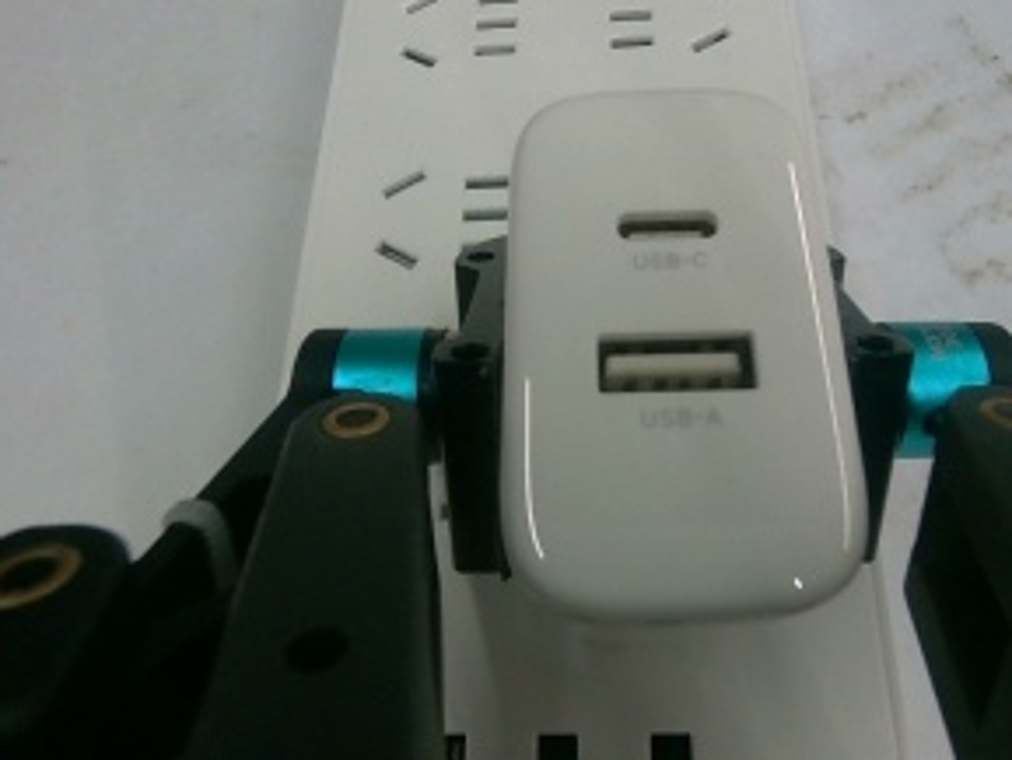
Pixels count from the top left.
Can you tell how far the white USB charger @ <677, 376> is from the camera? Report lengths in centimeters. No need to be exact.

about 8 cm

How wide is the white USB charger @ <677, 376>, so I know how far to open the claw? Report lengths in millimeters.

about 35 mm

